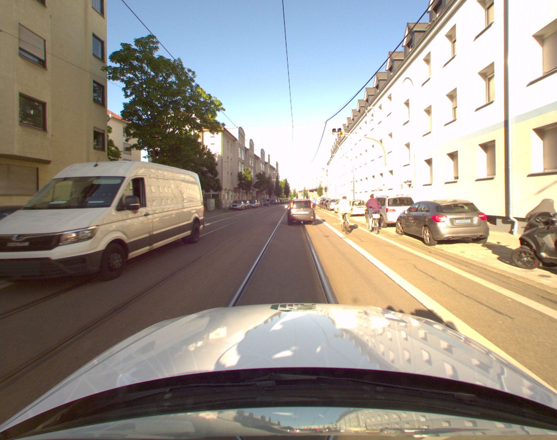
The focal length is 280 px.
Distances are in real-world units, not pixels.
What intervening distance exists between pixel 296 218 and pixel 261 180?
52324 millimetres

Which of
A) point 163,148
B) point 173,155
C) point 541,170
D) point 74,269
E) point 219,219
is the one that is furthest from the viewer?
point 219,219

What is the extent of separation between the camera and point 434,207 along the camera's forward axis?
28.8 feet

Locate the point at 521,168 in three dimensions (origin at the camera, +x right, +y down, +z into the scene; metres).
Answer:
(8.54, -1.79, 9.37)

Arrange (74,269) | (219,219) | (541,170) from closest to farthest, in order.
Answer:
1. (74,269)
2. (541,170)
3. (219,219)

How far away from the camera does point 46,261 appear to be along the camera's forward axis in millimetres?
5228

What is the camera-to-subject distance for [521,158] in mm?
9363

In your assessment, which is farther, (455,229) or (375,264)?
(455,229)

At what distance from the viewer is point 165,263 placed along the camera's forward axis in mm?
7004

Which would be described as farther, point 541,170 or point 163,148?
point 163,148

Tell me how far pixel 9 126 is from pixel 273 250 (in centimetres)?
1127

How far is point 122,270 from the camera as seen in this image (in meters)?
5.99

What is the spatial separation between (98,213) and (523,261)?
8.89 meters

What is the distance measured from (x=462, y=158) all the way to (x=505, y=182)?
116 inches

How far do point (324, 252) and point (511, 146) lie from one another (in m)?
8.15

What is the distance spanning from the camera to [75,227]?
535 centimetres

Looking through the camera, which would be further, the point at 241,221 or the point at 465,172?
the point at 241,221

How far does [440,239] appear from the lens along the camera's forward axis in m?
9.15

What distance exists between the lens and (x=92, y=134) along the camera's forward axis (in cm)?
1618

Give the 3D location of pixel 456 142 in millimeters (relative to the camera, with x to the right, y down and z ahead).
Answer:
(8735, -3755, 13120)

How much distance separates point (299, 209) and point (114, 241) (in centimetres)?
1091

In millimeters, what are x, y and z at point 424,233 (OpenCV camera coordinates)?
(4843, 430, 9142)

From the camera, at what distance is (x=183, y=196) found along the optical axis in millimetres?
9206
